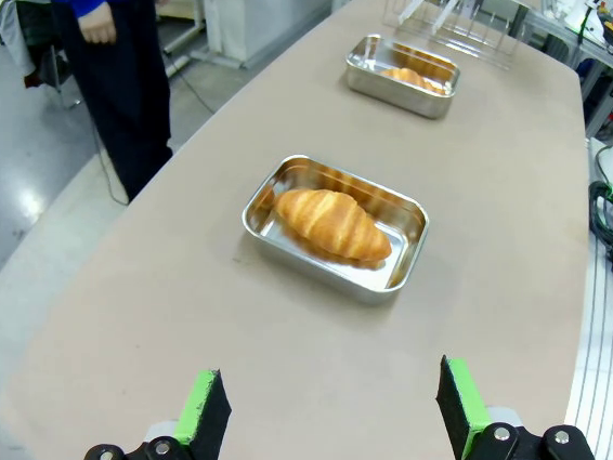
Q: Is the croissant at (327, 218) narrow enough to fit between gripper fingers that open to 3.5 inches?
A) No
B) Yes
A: B
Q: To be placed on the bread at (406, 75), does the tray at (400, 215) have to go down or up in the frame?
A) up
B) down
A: A
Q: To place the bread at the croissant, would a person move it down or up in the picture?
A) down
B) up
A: A
